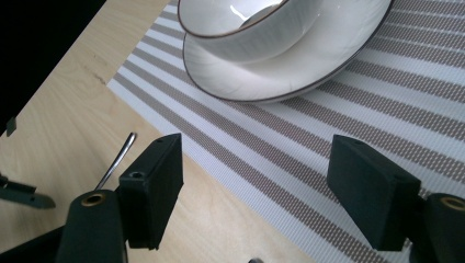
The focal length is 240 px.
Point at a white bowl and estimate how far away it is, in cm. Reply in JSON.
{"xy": [246, 30], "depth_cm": 14.2}
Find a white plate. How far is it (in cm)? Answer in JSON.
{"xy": [270, 80], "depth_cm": 20.2}
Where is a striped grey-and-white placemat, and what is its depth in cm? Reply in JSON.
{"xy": [389, 103], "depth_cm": 15.9}
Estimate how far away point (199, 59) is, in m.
0.236
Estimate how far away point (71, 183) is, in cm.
29.2
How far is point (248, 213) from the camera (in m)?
0.176
